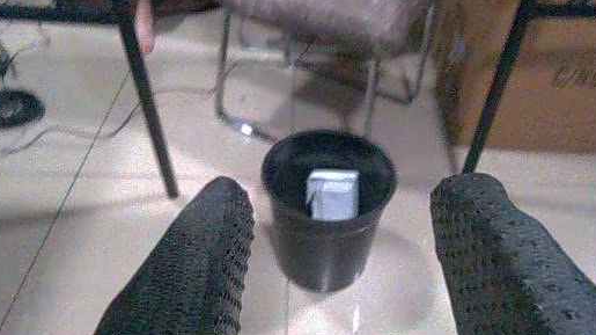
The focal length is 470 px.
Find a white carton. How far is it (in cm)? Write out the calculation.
Position in the image: (332, 195)
Endpoints: (306, 195), (359, 195)
Span in the image = 359 - 306 = 53 px
Real span: about 11.4 cm
Distance from the camera = focal length * real span / span in the image = 470 * 11.4 / 53 = 101.1 cm
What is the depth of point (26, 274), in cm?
100.7
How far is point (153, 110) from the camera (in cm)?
96.4
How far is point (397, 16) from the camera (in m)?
0.978
